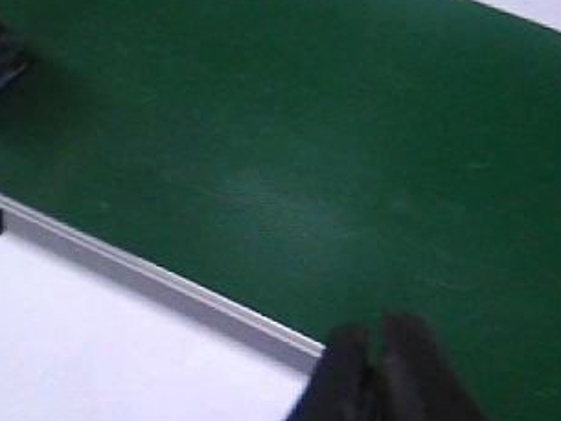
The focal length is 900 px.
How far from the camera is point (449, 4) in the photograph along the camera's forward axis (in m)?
0.34

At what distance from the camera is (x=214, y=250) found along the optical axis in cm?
31.6

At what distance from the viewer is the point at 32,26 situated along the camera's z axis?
36.2cm

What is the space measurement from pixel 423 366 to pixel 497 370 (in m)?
0.20

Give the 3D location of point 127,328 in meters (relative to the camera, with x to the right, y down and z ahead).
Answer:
(-0.062, 0.048, 0.384)

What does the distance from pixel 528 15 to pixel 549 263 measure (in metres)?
0.16

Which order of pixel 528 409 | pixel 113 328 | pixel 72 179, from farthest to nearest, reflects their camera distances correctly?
pixel 113 328 → pixel 72 179 → pixel 528 409

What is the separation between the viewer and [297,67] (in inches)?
13.34

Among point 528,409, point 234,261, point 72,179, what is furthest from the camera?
point 72,179

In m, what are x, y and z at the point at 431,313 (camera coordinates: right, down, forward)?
(0.050, 0.034, 0.299)

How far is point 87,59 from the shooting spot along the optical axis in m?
0.35

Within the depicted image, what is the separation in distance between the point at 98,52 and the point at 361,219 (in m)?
0.12

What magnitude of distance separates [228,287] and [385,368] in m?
0.21

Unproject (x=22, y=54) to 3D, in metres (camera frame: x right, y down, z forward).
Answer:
(-0.096, -0.059, 0.351)

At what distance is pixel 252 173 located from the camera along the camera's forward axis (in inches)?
12.79

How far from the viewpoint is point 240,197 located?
0.32m

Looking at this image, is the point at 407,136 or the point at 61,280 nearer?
the point at 407,136

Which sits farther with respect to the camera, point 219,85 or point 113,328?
point 113,328

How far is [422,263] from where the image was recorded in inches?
12.03

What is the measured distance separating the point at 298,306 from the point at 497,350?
0.07 metres

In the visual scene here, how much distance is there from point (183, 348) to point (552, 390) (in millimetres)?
155

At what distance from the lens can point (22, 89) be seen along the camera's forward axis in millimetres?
351
